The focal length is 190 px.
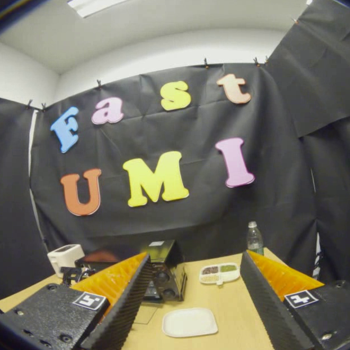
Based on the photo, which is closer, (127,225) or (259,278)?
(259,278)

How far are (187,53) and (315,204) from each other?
5.210 feet

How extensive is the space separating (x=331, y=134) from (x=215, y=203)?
2.510 feet

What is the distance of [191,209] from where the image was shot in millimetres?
970

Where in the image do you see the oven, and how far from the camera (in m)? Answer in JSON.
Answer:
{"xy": [165, 271], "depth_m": 0.464}

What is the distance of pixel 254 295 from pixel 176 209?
0.908 m

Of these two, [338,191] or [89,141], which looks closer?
[338,191]

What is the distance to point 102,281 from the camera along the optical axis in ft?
0.306

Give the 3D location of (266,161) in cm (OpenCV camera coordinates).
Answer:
(52.8, -10.0, 95.0)

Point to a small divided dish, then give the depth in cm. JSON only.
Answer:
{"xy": [219, 273], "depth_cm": 61.9}

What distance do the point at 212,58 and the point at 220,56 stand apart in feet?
0.238

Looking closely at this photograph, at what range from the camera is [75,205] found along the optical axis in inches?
41.70

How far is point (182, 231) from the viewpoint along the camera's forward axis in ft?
3.136

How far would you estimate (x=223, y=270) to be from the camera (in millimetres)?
631

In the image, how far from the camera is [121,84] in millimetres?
1144

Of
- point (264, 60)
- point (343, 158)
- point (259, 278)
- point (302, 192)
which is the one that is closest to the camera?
point (259, 278)

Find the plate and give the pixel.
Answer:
(190, 321)

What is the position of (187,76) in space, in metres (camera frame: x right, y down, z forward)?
(0.067, -0.793, 1.103)

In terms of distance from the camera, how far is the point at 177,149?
3.463ft

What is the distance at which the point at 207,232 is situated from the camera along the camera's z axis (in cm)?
93.7
